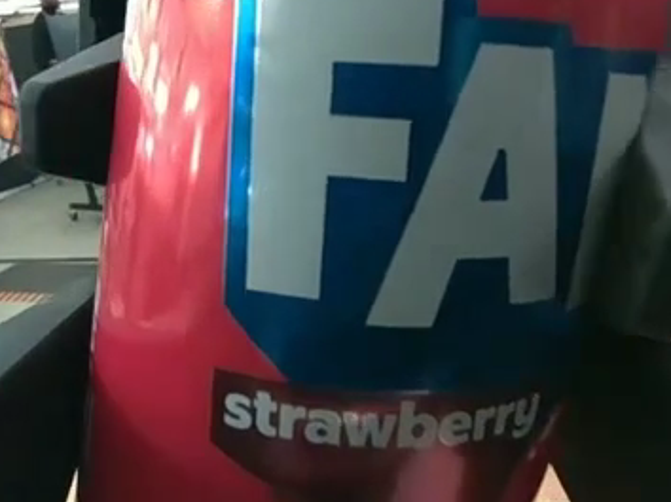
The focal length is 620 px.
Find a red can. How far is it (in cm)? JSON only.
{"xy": [395, 36], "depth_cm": 5.9}
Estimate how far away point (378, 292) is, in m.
0.06
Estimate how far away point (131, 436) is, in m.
0.07
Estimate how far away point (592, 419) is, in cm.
8.1
